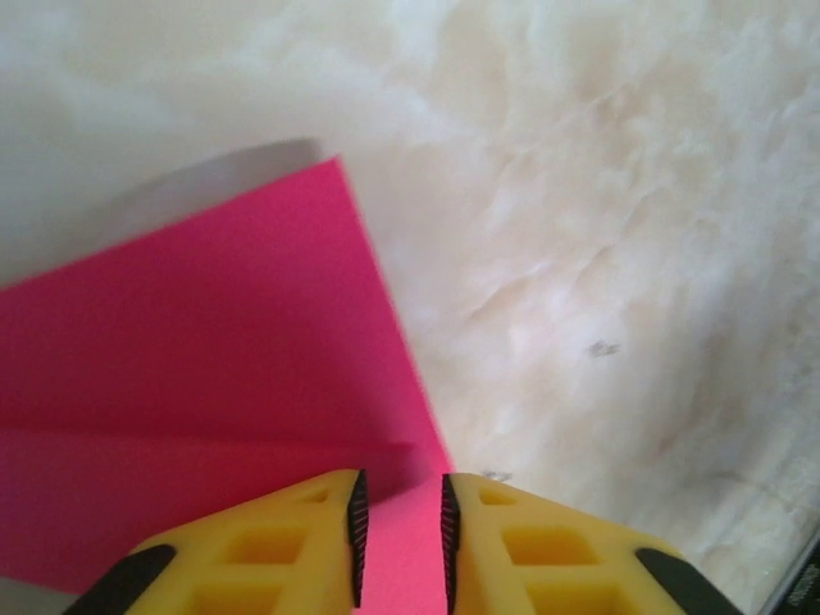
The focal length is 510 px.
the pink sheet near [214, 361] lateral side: Left
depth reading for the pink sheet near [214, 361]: 8.1 cm
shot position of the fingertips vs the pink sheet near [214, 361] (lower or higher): Lower
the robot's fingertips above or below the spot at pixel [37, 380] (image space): Below
